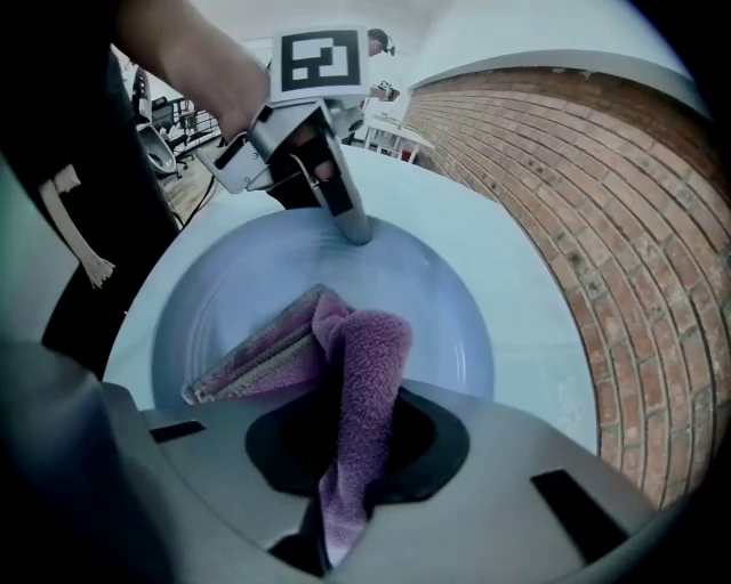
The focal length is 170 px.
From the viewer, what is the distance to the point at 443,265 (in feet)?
0.539

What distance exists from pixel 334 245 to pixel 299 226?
0.122 ft

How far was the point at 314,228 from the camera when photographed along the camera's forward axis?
0.152 m

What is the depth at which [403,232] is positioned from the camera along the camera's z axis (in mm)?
171

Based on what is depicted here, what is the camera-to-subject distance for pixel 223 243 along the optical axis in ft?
0.380

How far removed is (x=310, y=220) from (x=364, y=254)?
6.2 cm

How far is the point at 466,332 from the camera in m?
0.146

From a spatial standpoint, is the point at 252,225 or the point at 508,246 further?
the point at 508,246

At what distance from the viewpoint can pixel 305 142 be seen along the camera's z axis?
0.317 feet

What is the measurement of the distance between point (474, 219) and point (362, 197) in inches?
10.76

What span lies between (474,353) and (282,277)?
18.7 centimetres

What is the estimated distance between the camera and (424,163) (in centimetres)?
136.9

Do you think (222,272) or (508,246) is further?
(508,246)

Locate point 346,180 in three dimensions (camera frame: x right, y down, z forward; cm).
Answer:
(-1.4, -8.3, 11.8)

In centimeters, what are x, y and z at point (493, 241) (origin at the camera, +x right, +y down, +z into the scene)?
(28.0, -10.6, 31.7)

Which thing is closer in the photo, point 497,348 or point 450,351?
point 450,351

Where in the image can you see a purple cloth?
(367, 366)

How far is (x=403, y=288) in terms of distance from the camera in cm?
16.7
